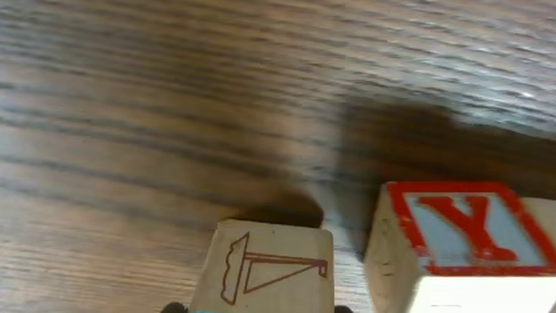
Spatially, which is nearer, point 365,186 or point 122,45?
point 122,45

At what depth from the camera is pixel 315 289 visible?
0.085 m

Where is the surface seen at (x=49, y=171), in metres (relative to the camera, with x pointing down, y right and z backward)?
(0.004, -0.054, -0.099)

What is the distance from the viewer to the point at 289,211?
0.359 ft

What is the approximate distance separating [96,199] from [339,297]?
75 millimetres

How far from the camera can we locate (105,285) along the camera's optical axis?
0.122m

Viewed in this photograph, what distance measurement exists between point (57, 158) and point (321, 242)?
2.51 inches

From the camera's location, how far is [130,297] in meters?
0.126

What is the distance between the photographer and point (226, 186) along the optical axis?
104 millimetres

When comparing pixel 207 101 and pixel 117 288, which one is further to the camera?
pixel 117 288

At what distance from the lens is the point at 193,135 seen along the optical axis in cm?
9.6

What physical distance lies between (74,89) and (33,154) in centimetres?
2.1

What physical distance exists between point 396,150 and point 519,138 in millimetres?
28

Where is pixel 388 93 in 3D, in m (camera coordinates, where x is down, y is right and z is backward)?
(-0.013, 0.023, -0.092)

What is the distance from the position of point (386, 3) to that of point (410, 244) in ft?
0.150

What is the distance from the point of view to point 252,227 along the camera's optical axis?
0.101m

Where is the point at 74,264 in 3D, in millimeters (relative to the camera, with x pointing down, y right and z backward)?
(30, -57, -117)

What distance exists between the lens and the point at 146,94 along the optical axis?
89 mm

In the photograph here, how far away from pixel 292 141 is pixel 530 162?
2.23 inches

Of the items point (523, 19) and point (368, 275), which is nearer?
point (523, 19)

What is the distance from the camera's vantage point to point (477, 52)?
8.8 cm
